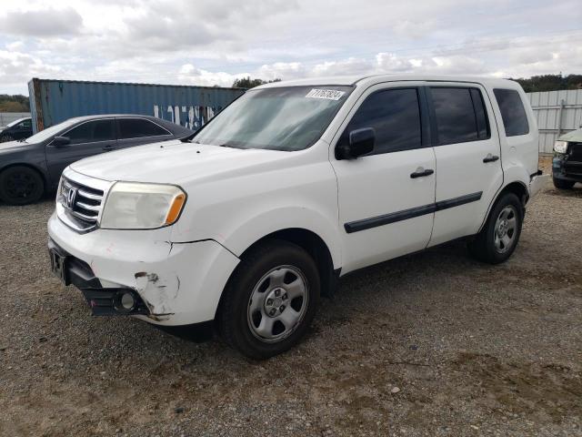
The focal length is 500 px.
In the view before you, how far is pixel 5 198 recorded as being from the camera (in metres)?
8.16

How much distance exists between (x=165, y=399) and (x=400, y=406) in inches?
50.8

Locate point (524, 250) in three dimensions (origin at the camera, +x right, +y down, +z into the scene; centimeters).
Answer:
(260, 36, 557)

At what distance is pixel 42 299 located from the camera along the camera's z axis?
4156 mm

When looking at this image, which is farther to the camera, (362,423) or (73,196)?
(73,196)

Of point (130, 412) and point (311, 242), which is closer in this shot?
point (130, 412)

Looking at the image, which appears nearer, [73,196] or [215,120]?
[73,196]

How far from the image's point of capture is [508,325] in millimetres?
3652

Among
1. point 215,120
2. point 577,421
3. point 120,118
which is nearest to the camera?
point 577,421

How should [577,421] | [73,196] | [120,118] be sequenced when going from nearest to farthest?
1. [577,421]
2. [73,196]
3. [120,118]

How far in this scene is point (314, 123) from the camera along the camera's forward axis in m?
3.45

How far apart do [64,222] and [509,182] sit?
3833 millimetres

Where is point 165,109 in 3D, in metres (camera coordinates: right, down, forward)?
(-3.72, -3.21, 14.78)

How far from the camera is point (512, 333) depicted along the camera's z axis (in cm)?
352

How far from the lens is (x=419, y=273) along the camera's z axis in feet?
15.7

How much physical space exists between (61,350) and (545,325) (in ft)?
11.1

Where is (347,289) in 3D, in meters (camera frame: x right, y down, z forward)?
(0.50, 0.62, 4.41)

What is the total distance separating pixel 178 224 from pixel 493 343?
2.24m

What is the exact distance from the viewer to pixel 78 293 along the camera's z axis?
4.23m

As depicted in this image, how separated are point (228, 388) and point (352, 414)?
0.73 meters

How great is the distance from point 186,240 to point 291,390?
1041 mm

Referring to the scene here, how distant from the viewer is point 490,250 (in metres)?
4.84

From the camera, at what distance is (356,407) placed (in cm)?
268
